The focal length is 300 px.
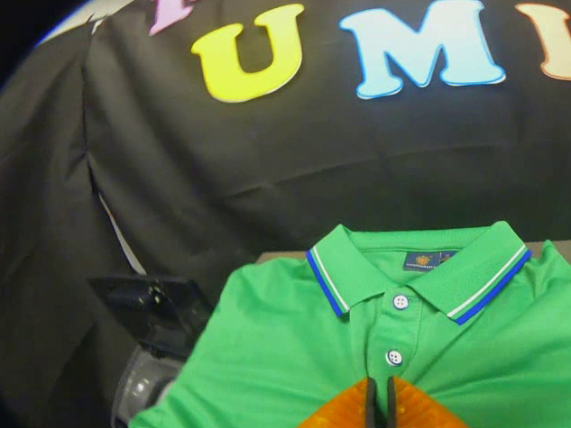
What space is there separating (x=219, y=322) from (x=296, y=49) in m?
0.725

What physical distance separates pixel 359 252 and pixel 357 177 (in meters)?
0.530

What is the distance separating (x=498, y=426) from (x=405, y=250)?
17.7 centimetres

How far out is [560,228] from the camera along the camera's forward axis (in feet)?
1.750

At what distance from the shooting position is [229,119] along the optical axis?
770 millimetres

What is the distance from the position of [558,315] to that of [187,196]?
906 millimetres

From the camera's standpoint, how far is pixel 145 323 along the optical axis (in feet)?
1.934

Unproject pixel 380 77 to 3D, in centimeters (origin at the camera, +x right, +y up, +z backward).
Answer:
(18.8, 37.9, -61.1)

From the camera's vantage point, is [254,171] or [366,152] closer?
[366,152]

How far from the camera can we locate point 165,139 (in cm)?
82.1

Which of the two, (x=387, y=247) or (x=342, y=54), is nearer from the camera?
(x=387, y=247)

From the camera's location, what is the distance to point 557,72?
1.276ft

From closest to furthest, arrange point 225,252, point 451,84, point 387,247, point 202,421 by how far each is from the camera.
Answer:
point 202,421 < point 387,247 < point 451,84 < point 225,252

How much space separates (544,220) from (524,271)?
62.8 cm

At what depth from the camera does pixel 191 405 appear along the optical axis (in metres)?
0.161

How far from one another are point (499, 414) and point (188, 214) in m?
0.914

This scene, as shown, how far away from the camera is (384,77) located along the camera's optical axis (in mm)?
605

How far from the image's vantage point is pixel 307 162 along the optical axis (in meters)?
0.758

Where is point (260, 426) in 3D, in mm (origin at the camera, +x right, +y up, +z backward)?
(-29, -139, -133)

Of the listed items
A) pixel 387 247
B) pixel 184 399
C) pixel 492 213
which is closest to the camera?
pixel 184 399

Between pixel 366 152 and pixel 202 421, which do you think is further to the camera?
pixel 366 152

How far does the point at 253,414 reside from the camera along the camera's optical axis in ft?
0.469

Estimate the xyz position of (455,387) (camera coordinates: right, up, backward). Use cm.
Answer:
(8.4, -10.6, -11.2)
